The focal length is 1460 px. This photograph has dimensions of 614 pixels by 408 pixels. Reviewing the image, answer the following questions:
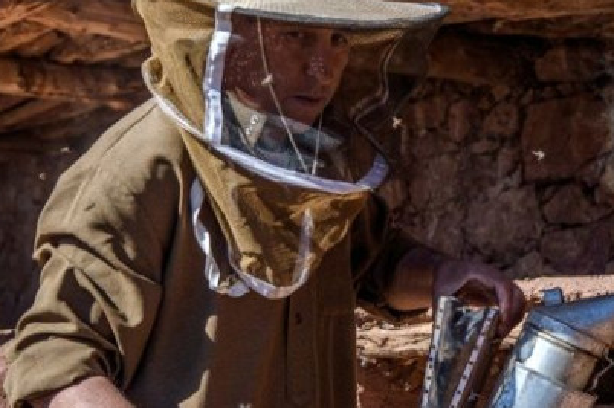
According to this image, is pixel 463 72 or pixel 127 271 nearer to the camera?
pixel 127 271

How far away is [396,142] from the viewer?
3.27 meters

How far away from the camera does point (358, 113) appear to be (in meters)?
3.21

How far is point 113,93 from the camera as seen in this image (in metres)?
7.78

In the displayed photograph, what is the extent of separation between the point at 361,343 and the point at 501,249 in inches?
57.0

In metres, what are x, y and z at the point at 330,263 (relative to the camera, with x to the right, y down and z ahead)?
(0.05, 0.13, 3.15)

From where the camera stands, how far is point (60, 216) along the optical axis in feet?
9.31

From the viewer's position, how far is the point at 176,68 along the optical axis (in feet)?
9.43

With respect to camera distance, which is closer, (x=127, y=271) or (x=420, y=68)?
(x=127, y=271)

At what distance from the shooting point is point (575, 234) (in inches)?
249

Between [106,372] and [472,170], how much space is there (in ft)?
13.6

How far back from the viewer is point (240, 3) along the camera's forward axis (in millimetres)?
2836

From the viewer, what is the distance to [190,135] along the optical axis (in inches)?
111

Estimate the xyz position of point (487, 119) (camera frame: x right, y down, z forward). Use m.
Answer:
(0.84, -0.39, 6.74)

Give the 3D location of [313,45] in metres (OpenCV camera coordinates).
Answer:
(0.01, -0.31, 2.89)

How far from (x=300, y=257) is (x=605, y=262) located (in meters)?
3.53

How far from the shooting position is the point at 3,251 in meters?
9.39

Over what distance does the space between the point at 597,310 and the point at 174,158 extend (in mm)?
1088

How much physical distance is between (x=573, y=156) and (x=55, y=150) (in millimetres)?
3894

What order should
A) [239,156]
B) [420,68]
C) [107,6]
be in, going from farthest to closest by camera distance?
1. [107,6]
2. [420,68]
3. [239,156]

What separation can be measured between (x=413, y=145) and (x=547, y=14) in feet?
3.62

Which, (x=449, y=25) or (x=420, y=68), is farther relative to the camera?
(x=449, y=25)

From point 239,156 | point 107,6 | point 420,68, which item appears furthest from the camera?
point 107,6
